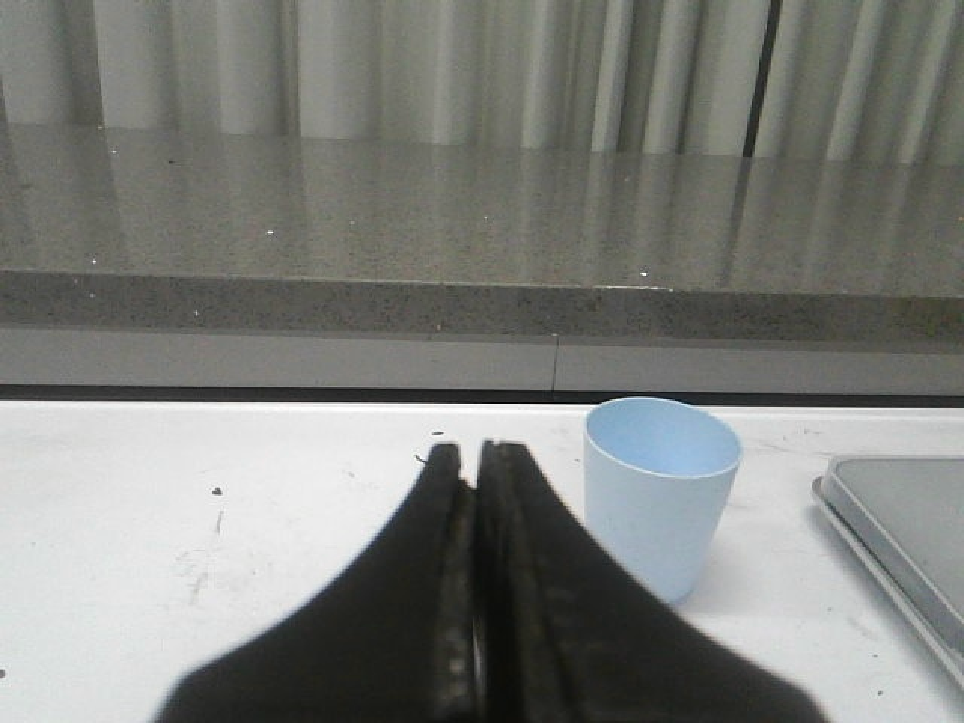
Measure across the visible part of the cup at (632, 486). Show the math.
Actual size ≈ 6.7 cm
Edge pixels: (583, 469), (719, 518)
Size in pixels = √((719 - 583)² + (518 - 469)²) = 145 px
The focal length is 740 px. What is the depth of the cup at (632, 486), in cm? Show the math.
Depth = focal length · actual size / size in pixels = 740 · 6.7 / 145 = 34.2 cm
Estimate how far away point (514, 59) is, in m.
1.10
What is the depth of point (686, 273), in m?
0.57
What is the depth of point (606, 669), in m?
0.06
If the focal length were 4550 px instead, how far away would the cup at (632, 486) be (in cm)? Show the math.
Depth = focal length · actual size / size in pixels = 4550 · 6.7 / 145 = 210.2 cm
